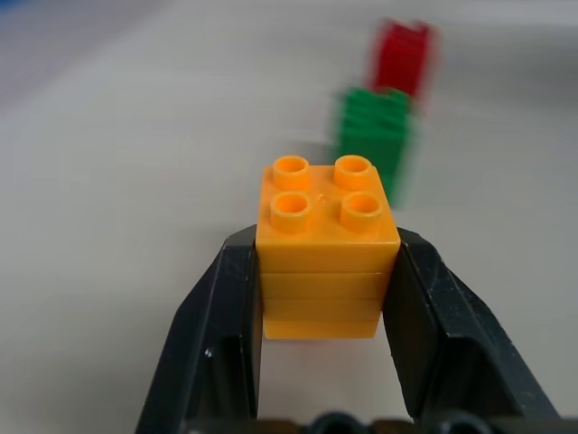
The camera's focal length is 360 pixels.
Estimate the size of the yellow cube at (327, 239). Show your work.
Real size ~ 4.7 cm
Opposite edges: (327, 165), (327, 338)
Apparent size = 338 - 165 = 173 px
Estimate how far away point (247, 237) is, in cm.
8.4
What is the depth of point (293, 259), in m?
0.080
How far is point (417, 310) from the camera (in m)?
0.068
